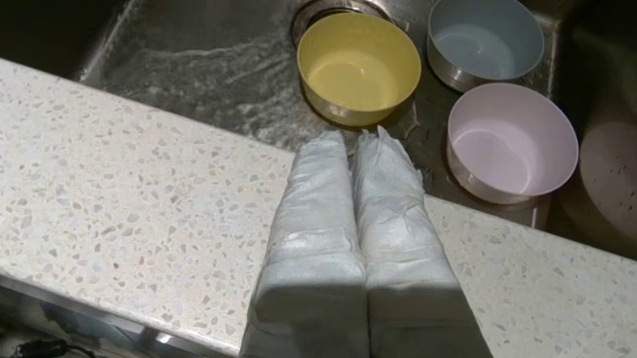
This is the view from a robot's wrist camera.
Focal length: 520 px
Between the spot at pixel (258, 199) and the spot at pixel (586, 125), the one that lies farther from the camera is the spot at pixel (586, 125).
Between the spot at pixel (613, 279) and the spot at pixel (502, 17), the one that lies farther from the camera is the spot at pixel (502, 17).
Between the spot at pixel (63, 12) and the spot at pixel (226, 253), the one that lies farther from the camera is the spot at pixel (63, 12).
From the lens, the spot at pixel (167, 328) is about 20.3 centimetres away.
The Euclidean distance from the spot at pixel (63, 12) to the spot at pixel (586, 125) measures 45.4 centimetres.
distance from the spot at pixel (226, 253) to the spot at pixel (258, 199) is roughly 2.6 centimetres
